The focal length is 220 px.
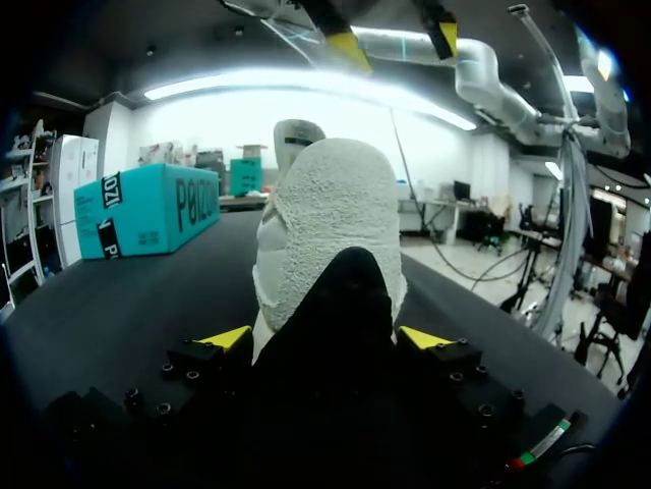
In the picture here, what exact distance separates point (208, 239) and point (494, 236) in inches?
169.71

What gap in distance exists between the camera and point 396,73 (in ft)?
7.896

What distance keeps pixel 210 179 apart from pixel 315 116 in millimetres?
2942

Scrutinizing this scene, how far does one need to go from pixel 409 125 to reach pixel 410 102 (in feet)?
1.561

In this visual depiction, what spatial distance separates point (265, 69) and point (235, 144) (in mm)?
1181

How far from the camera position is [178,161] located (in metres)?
2.467

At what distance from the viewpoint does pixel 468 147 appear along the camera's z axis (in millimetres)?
3629

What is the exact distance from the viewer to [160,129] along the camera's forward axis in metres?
2.216

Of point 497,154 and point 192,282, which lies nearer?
point 192,282

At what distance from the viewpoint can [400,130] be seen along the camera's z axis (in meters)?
3.190

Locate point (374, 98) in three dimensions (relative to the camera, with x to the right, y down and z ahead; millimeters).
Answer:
(823, -2571, 2926)

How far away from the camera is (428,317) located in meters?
0.162

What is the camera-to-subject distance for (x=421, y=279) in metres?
0.238

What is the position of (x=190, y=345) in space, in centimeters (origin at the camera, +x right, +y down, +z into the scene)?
(-5.2, 3.7, 6.4)

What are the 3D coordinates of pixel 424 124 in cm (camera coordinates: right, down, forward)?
(186.3, -236.9, 326.6)

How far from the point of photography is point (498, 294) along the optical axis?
1.651m

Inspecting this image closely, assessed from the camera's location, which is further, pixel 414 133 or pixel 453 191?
pixel 453 191

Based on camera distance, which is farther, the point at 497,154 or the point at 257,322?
the point at 497,154

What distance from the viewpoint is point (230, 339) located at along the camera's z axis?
82mm

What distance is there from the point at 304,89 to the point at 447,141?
2.922 m

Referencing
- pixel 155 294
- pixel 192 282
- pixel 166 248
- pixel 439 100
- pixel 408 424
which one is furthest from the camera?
pixel 439 100

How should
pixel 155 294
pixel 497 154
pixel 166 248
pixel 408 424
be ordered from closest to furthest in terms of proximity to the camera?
pixel 408 424 < pixel 155 294 < pixel 166 248 < pixel 497 154

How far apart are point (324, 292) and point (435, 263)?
2.806 metres
